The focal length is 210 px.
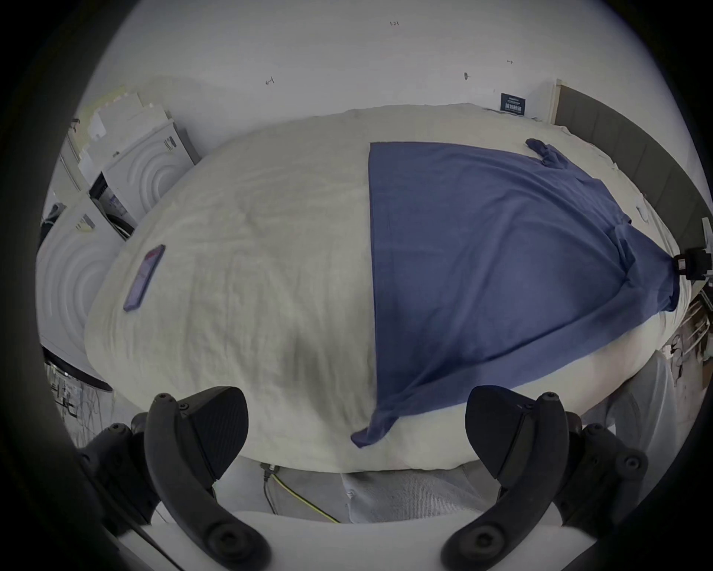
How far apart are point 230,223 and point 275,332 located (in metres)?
0.244

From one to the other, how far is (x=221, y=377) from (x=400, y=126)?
67.9 centimetres

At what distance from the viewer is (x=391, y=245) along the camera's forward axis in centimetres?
23.5

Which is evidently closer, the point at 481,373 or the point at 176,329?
the point at 481,373

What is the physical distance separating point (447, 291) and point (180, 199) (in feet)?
2.485

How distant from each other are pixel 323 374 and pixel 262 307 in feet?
0.329

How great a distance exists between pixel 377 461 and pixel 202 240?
41.0cm

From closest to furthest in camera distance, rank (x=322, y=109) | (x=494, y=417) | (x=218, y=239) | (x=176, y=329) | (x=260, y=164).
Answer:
1. (x=494, y=417)
2. (x=176, y=329)
3. (x=218, y=239)
4. (x=260, y=164)
5. (x=322, y=109)

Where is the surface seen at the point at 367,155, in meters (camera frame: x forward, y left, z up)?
(0.371, -0.020, 0.263)

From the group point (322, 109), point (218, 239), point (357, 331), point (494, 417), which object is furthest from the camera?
point (322, 109)

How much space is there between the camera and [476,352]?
6.13 inches

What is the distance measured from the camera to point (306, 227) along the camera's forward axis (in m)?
0.273

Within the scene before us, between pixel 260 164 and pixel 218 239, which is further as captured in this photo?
pixel 260 164

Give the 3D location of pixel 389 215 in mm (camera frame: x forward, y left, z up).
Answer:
(261, -42, 92)

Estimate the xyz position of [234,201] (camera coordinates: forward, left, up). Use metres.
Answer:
(0.360, 0.251, 0.172)

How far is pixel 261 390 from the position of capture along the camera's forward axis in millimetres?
166

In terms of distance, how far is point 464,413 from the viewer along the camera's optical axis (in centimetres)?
13.6

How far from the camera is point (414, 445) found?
0.130 metres

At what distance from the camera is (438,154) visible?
335 millimetres

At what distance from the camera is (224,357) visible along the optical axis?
18.6 cm

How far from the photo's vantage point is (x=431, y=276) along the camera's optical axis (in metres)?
0.207

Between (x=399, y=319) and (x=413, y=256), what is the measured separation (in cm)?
7.5
